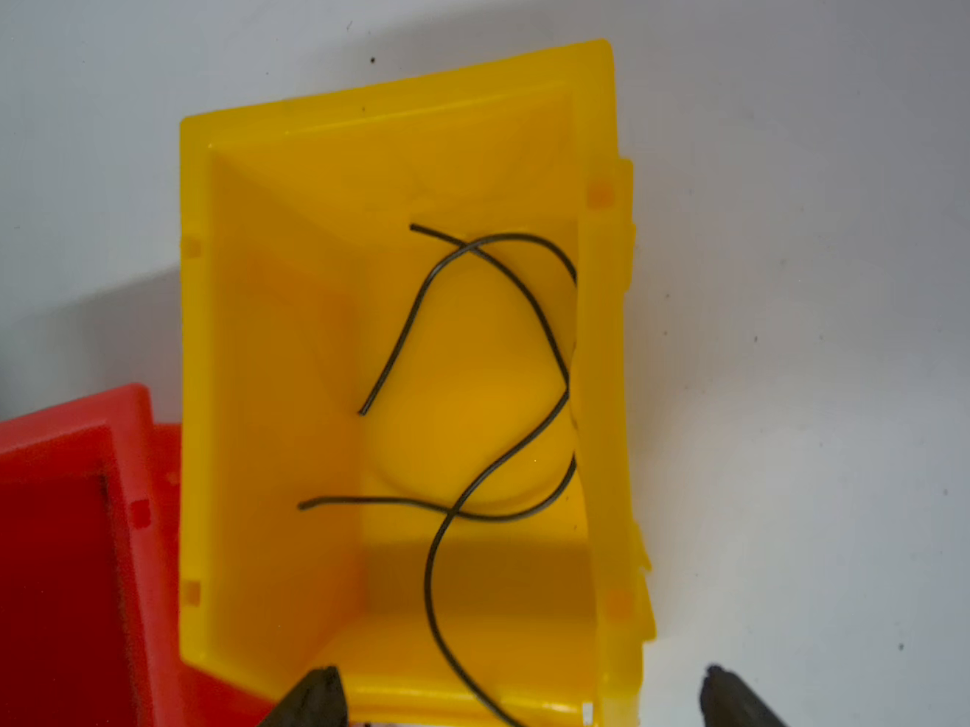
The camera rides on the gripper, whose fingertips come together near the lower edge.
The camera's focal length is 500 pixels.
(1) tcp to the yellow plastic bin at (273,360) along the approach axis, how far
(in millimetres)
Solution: 85 millimetres along the approach axis.
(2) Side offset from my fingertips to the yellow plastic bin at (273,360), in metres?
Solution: For the yellow plastic bin at (273,360): 0.077 metres to the left.
